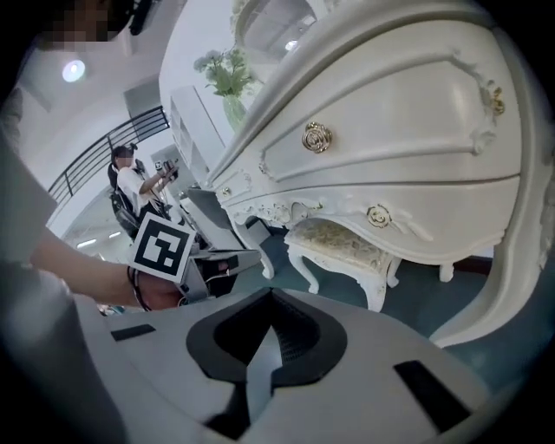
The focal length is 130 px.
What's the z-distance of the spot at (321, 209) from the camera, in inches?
approx. 7.9 in
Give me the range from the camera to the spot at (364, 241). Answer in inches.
approx. 10.8 in
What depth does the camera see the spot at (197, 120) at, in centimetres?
approx. 96.2 cm
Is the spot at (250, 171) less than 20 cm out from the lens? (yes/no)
no
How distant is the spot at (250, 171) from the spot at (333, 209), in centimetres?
approx. 22.2 cm
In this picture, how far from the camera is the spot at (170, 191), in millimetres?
approx. 2556 mm
